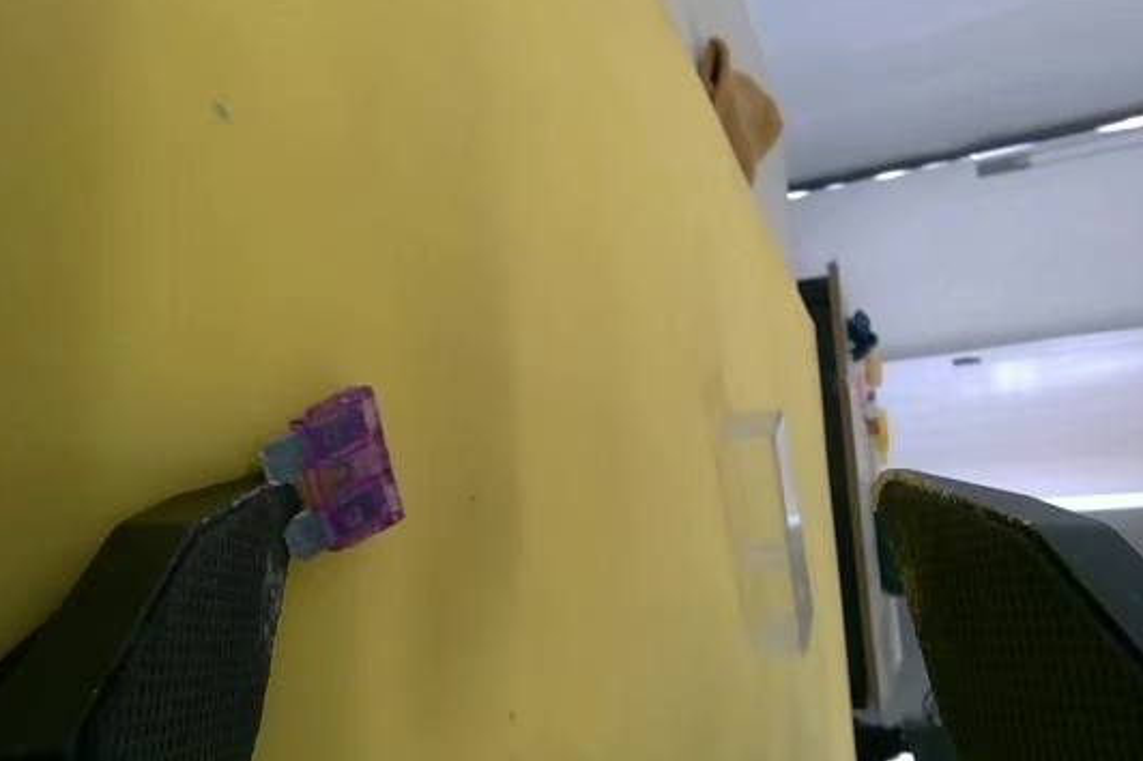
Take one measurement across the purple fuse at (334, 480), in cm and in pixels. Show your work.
Physical span ≈ 1.7 cm
Edges: (310, 407), (355, 544)
Apparent span = sqrt((355 - 310)^2 + (544 - 407)^2) = 144 px
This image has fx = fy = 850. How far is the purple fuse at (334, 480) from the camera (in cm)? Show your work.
Depth = focal length * physical span / apparent span = 850 * 1.7 / 144 = 10.0 cm
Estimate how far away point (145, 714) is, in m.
0.06
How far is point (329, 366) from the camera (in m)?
0.12
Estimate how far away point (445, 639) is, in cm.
13.1
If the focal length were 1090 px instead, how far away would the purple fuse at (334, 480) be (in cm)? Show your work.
Depth = focal length * physical span / apparent span = 1090 * 1.7 / 144 = 12.9 cm
